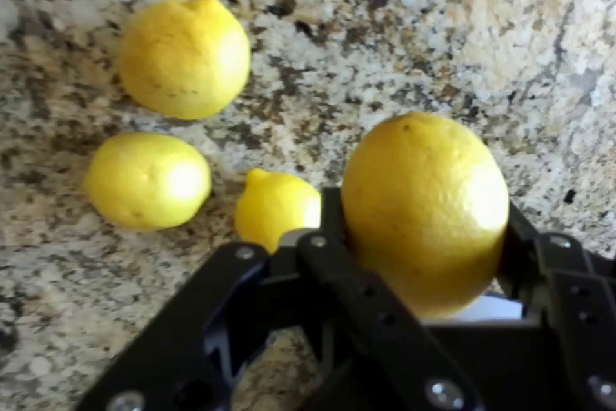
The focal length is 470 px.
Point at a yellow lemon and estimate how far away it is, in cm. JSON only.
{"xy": [423, 182], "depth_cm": 13.0}
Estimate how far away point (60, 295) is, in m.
0.343
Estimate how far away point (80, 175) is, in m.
0.308
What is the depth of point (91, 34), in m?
0.273
